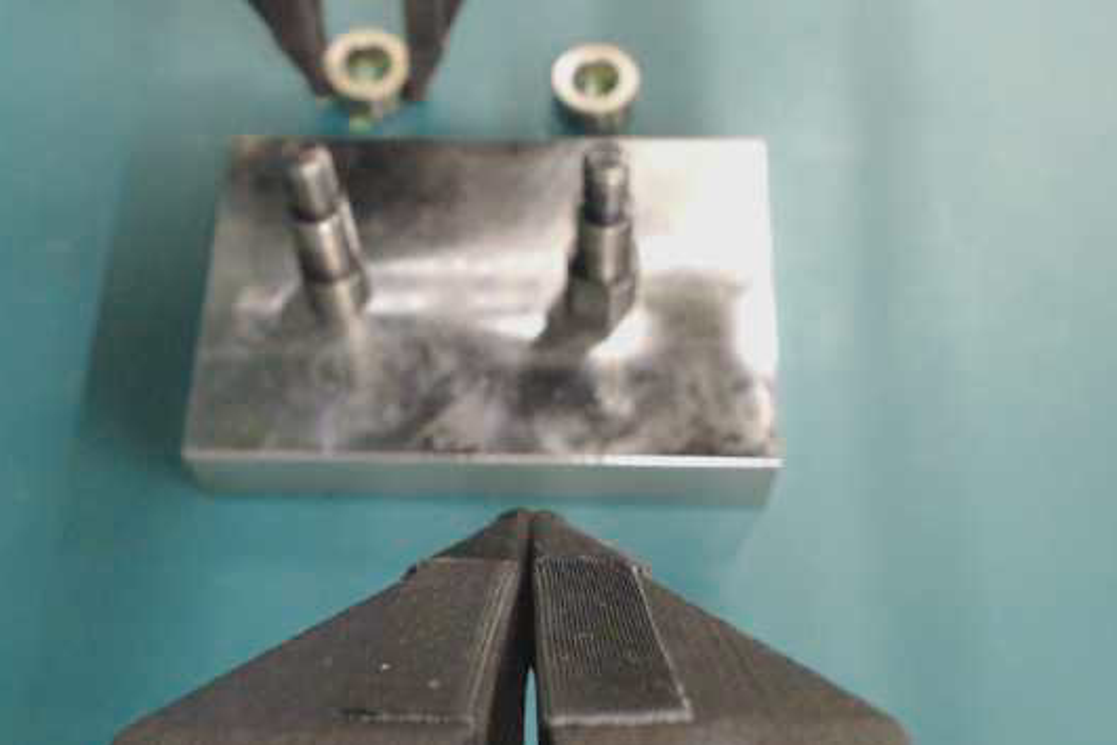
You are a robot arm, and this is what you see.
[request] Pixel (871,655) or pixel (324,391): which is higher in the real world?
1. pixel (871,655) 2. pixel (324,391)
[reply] 2
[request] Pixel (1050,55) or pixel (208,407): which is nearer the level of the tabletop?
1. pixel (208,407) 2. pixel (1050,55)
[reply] 2
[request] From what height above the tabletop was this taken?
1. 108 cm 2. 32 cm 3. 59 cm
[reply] 2
